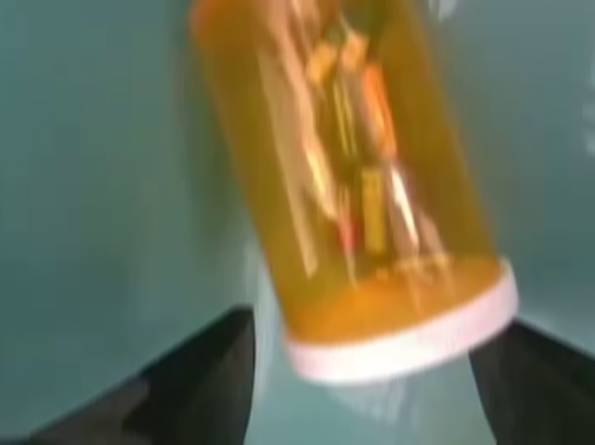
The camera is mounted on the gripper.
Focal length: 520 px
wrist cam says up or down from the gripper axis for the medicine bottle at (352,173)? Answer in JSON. {"estimate": "up"}
